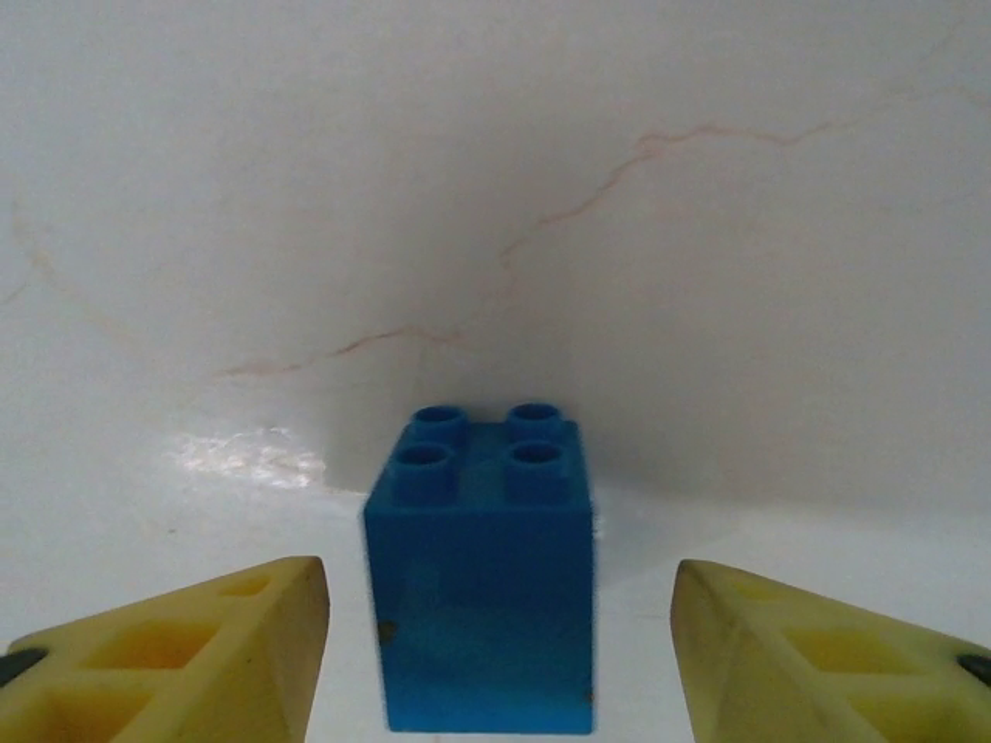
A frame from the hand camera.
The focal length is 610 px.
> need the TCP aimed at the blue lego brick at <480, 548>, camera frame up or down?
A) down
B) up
B
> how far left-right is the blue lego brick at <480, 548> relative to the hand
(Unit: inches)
left by 0.1 inches
